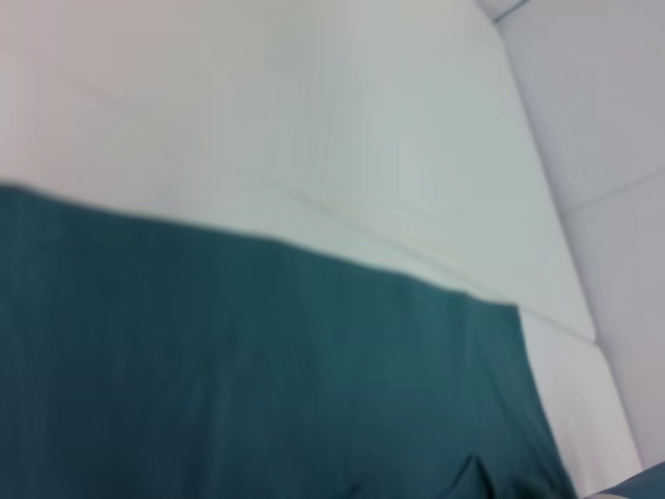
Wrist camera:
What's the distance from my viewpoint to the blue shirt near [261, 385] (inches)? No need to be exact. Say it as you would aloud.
thirteen inches

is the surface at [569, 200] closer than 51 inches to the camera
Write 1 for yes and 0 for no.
1

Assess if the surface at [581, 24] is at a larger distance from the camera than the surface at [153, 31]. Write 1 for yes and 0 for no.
1

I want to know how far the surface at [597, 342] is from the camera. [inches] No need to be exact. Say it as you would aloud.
thirty-four inches

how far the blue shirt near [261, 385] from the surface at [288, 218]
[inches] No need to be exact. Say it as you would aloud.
five inches

